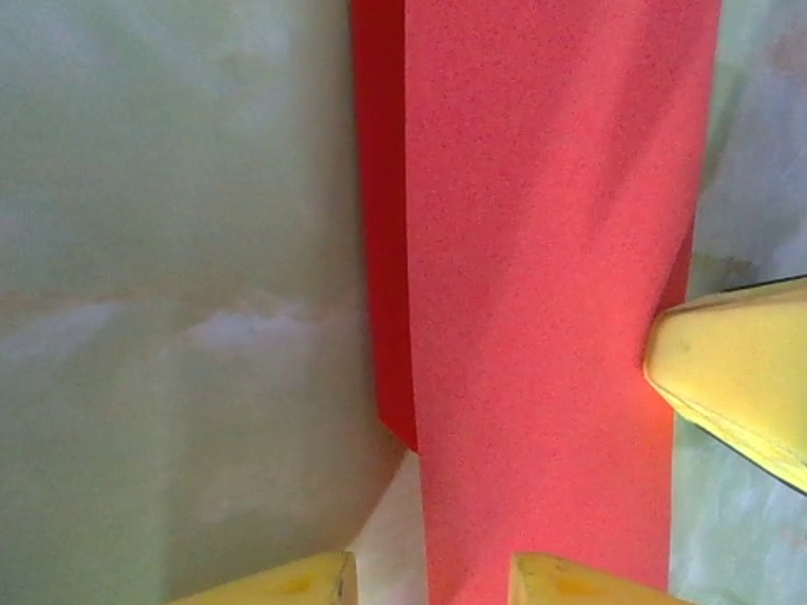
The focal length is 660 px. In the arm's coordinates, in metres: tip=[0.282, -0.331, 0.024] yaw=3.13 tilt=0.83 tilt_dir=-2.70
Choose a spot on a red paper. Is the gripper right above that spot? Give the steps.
Red paper: pixel (560, 52)
Going straight down, the gripper lands at: (382, 517)
Offset right in the picture: about 0.030 m
Offset up in the picture: about 0.073 m
Picture right, in the arm's axes = (cos(yaw), sin(yaw)) = (cos(3.13), sin(3.13)) = (-1.000, 0.012)
Picture up, in the arm's axes = (-sin(yaw), cos(yaw)) = (-0.012, -1.000)
Move = offset right * picture right + offset up * picture up = 0.030 * (-1.000, 0.012) + 0.073 * (-0.012, -1.000) = (-0.031, -0.073) m
Goal = tip + move = (0.282, -0.331) + (-0.031, -0.073) = (0.251, -0.404) m
Length of the move = sqrt((-0.031)^2 + (-0.073)^2) = 0.079 m
Lined up (within 0.02 m)? 0.079 >= 0.02, so no
